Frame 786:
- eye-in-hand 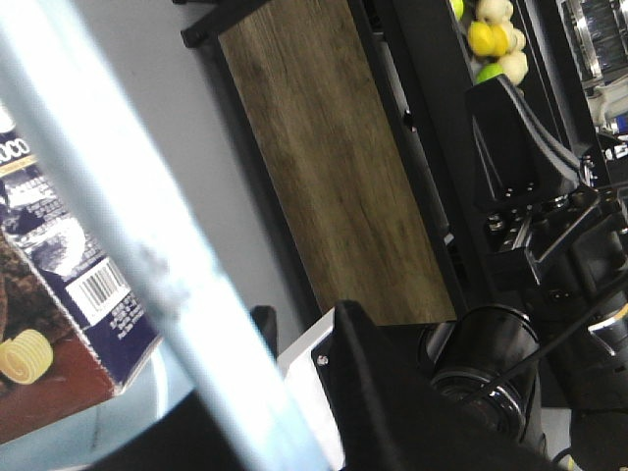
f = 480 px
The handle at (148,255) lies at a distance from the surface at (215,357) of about 1.5 cm.
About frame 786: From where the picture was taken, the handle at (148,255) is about 5.3 cm away.
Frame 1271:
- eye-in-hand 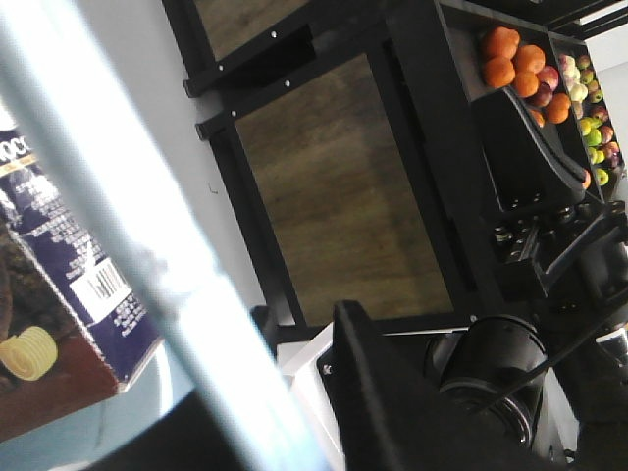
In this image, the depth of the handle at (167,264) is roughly 5.1 cm.
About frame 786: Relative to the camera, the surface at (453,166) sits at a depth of 98.2 cm.
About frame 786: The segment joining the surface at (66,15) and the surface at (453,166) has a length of 99.1 cm.
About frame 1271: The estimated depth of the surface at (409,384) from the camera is 7.6 cm.
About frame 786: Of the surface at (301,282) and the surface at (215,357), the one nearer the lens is the surface at (215,357).
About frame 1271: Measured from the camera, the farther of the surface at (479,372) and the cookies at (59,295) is the surface at (479,372).
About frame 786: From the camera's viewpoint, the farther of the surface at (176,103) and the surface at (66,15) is the surface at (176,103).
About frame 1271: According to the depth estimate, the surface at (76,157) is 4.6 cm from the camera.
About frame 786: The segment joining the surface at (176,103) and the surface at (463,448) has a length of 134.3 cm.
